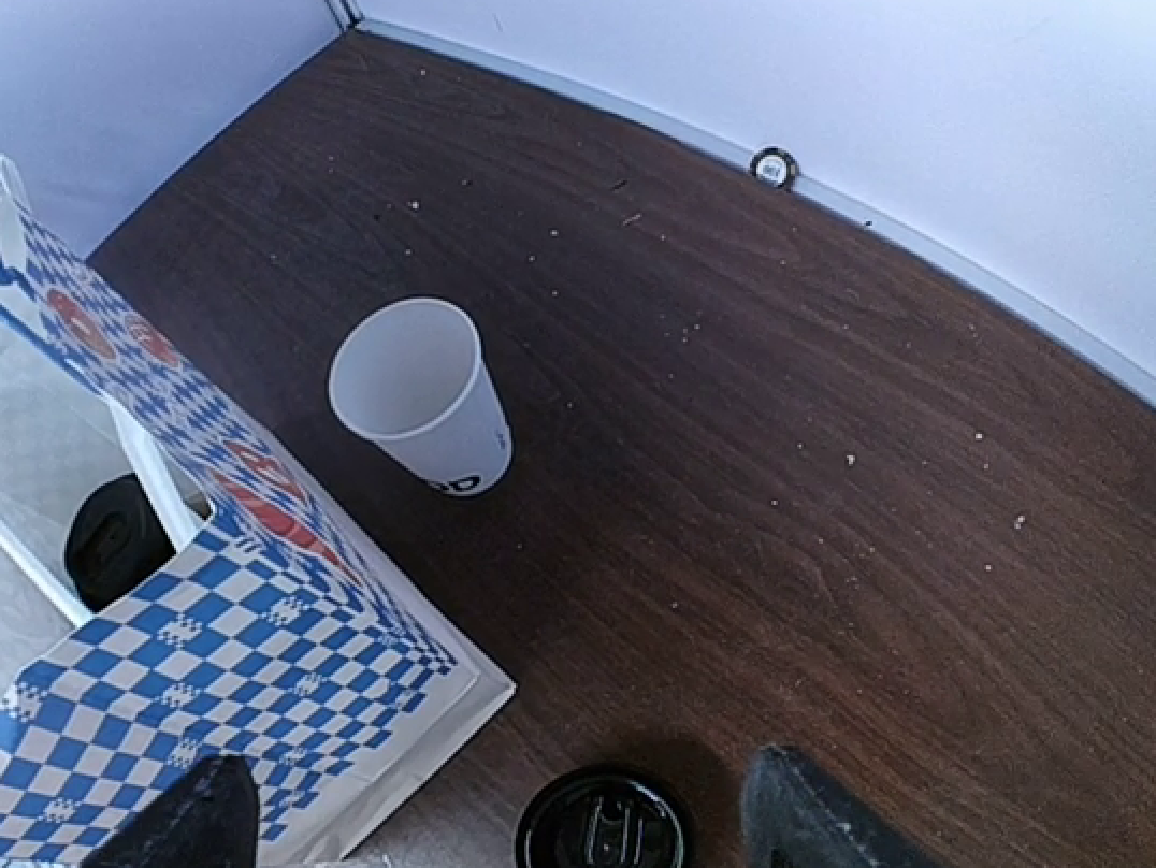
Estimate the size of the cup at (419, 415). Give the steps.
True size ≈ 11.5 cm
Endpoints: (385, 308), (444, 492)
Apparent size = √((444 − 385)² + (492 − 308)²) = 193 px
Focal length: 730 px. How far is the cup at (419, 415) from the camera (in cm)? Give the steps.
Distance = focal length × true size ÷ apparent size = 730 × 11.5 ÷ 193 = 43.5 cm
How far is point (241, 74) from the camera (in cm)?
84.3
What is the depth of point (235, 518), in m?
0.180
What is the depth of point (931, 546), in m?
0.355
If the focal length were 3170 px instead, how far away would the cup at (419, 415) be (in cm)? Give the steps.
Distance = focal length × true size ÷ apparent size = 3170 × 11.5 ÷ 193 = 188.9 cm
